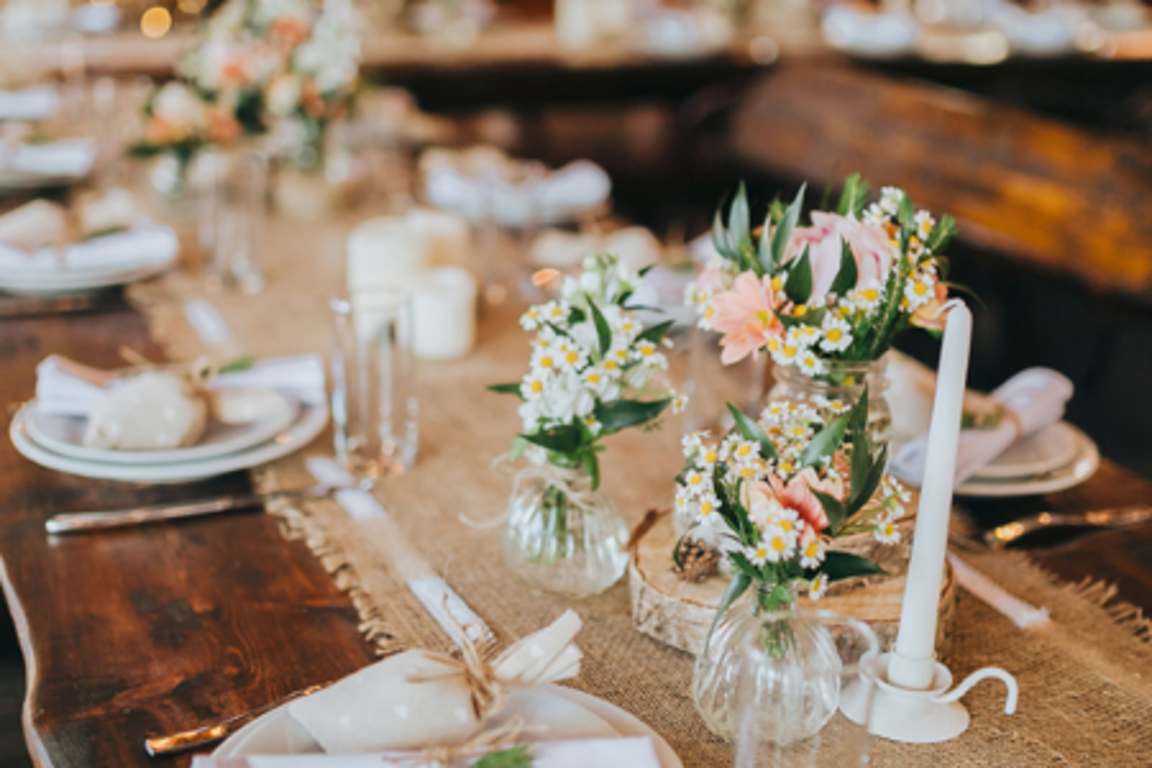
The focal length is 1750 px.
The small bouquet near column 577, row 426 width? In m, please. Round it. Approx. 0.13 m
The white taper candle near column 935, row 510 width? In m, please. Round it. Approx. 0.02 m
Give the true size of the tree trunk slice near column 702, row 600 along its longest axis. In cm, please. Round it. Approx. 22 cm
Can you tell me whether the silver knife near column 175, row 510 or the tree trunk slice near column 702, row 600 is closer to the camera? The tree trunk slice
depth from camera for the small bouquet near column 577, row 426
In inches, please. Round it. Approx. 47 in
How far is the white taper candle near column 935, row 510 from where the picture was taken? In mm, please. Approx. 1089 mm
